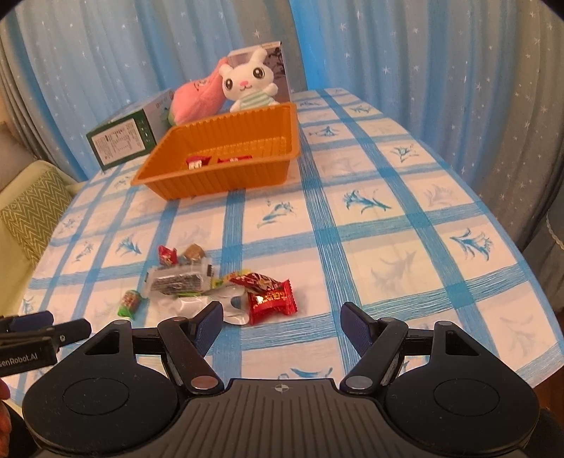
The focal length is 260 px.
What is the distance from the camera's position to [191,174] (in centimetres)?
35.7

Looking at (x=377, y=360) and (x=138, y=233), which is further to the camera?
(x=138, y=233)

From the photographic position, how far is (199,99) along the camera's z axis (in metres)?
0.598

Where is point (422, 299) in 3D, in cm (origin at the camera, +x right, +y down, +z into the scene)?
(13.9, 5.5, 23.1)

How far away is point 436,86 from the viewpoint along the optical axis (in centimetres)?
65.4

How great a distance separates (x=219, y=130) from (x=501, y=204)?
1.250 m

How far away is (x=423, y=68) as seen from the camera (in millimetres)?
599

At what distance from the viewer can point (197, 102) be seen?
0.594 m

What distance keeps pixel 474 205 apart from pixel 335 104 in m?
0.477

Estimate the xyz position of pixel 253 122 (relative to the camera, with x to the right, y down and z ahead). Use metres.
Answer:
(-0.055, -0.245, 0.489)

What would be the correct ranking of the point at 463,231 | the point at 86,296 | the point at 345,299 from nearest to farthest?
the point at 345,299, the point at 463,231, the point at 86,296

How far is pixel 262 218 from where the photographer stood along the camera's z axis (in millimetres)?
355

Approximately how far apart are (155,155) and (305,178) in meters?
0.280

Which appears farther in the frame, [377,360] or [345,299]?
[345,299]

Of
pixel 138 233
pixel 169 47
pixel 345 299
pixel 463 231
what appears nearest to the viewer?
pixel 345 299

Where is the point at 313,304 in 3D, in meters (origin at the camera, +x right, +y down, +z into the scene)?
(0.031, 0.060, 0.254)

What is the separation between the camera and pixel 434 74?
2.036 ft

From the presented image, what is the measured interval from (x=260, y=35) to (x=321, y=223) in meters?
0.683

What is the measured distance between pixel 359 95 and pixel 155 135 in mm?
649

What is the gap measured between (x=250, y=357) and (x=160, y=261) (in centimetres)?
17.8

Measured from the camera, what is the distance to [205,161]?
43.0cm

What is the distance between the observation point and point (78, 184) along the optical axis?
3.611 ft

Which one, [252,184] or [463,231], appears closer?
[463,231]
